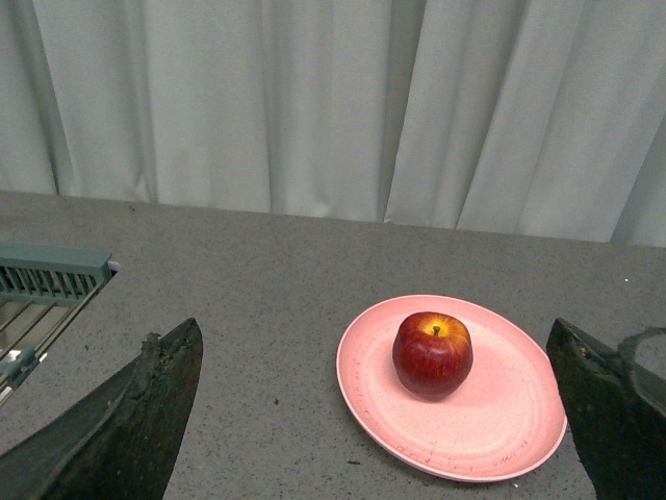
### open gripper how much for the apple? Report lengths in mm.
74

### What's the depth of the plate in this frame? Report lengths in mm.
400

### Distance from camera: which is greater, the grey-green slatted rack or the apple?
grey-green slatted rack

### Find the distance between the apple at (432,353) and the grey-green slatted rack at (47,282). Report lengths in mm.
581

